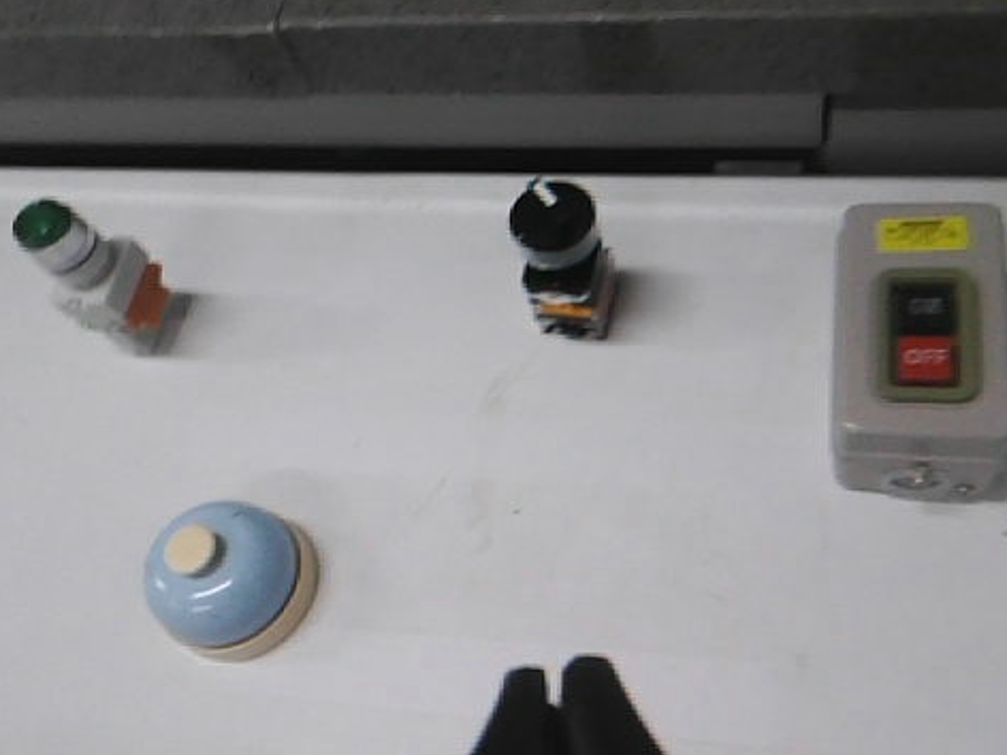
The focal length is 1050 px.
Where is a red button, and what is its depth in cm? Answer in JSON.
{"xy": [924, 359], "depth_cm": 35.8}
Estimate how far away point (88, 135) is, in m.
0.541
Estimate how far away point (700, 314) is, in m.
0.444
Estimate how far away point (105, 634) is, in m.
0.426
